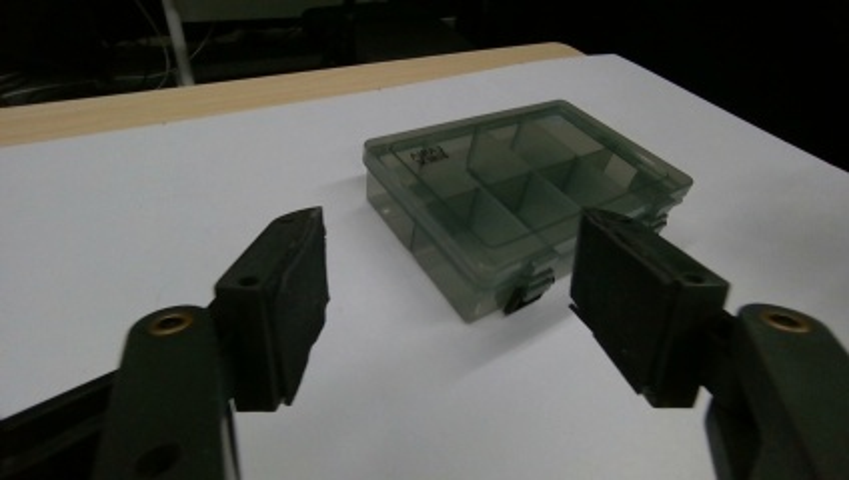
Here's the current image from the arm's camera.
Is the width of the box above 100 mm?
Yes.
